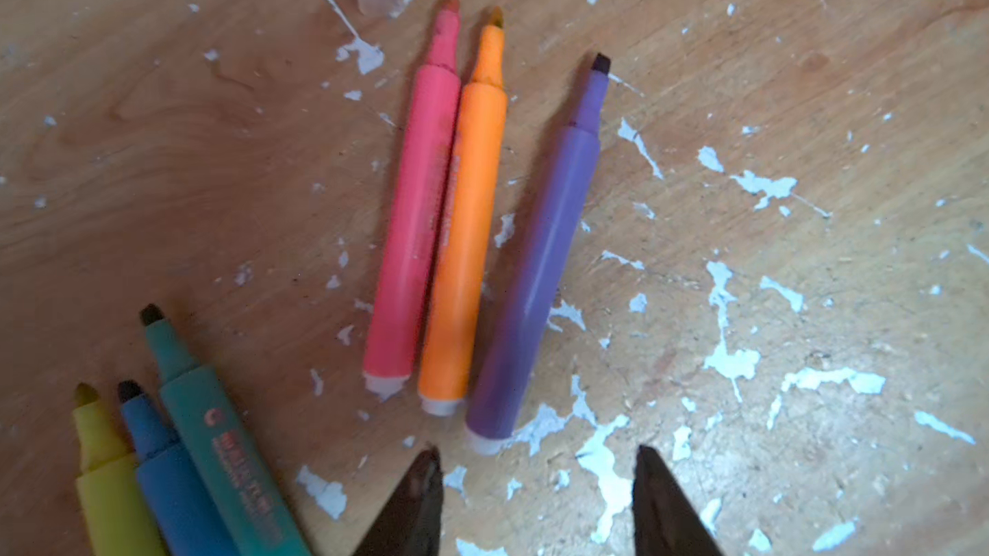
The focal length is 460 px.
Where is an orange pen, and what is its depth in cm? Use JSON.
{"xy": [473, 168], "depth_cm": 14.8}
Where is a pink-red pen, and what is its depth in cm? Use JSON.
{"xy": [437, 87], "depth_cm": 15.0}
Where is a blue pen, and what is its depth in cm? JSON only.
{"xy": [199, 541], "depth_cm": 14.4}
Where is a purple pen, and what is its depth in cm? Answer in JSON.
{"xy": [528, 302], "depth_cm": 14.4}
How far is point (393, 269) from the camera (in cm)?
14.8
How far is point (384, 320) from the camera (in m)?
0.145
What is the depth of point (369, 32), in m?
0.166
